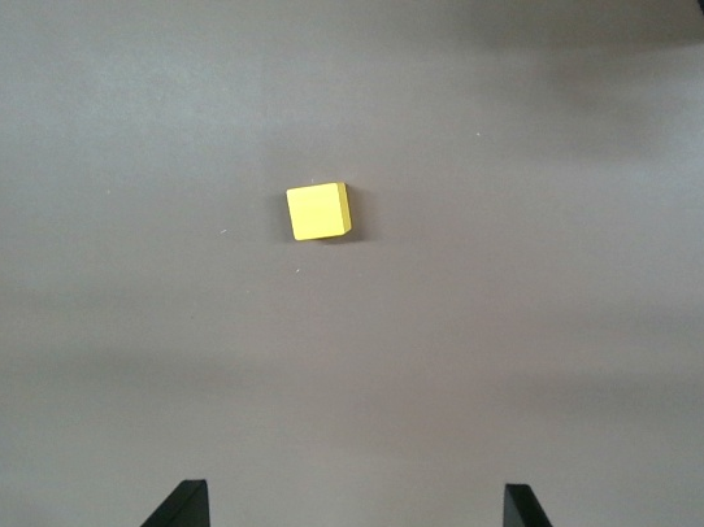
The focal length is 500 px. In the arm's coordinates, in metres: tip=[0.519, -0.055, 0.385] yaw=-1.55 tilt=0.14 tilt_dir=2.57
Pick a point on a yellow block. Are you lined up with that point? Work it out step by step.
Yellow block: at (320, 213)
Spot straight below the gripper: (408, 286)
Gap right in the image ≈ -0.080 m
Gap up in the image ≈ 0.081 m
Image right, in the arm's axes = (cos(yaw), sin(yaw)) = (cos(-1.55), sin(-1.55)) = (0.021, -1.000)
Image up, in the arm's axes = (-sin(yaw), cos(yaw)) = (1.000, 0.021)
Move = gap right * image right + gap up * image up = -0.080 * (0.021, -1.000) + 0.081 * (1.000, 0.021) = (0.079, 0.082) m
Goal = tip + move = (0.519, -0.055) + (0.079, 0.082) = (0.598, 0.027) m
Length of the move = sqrt(0.079^2 + 0.082^2) = 0.114 m
Lined up (within 0.02 m)? 0.114 >= 0.02, so no
